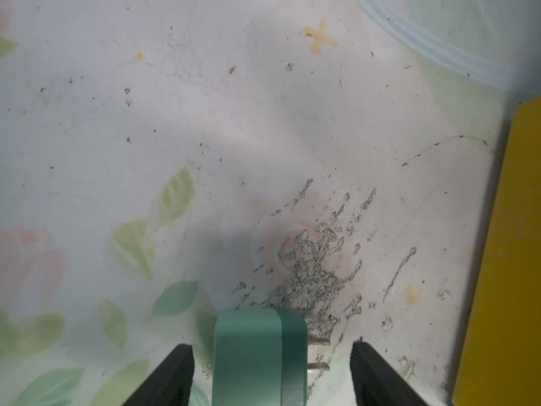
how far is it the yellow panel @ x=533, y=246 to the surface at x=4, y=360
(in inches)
~11.2 inches
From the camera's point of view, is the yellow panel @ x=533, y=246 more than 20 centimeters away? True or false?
False
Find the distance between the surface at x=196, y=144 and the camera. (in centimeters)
~13.4 centimeters
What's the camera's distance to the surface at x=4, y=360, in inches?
~4.2 inches
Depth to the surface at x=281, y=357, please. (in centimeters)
~9.8 centimeters
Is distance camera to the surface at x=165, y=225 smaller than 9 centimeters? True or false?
False
